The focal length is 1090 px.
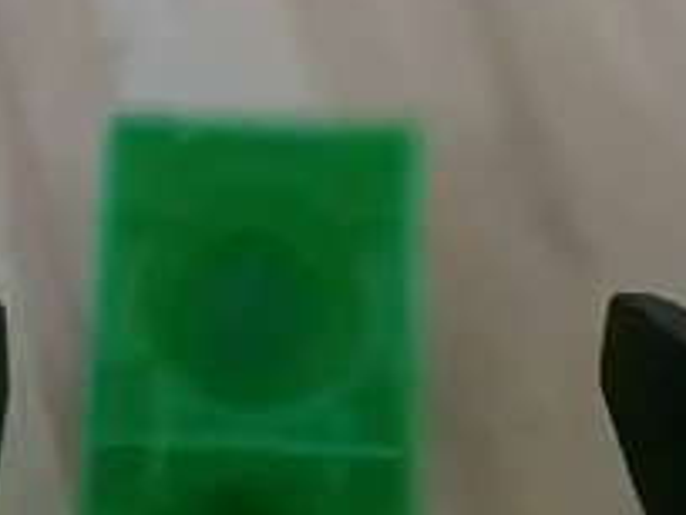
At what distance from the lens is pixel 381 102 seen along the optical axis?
15.5 cm

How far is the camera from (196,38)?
15.3cm

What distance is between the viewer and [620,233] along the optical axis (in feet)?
0.512

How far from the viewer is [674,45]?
0.529 ft

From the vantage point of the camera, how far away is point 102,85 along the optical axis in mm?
151

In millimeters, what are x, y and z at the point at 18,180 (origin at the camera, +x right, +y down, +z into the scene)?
(-45, -11, 147)

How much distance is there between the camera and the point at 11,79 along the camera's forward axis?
0.490ft

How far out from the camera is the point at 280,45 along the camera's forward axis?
15.5cm

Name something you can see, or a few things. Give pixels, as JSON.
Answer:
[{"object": "green brick", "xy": [250, 408]}]

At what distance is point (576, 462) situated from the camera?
0.493ft

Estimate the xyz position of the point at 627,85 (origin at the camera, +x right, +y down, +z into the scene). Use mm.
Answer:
(40, -25, 160)

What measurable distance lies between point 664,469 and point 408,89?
0.233ft
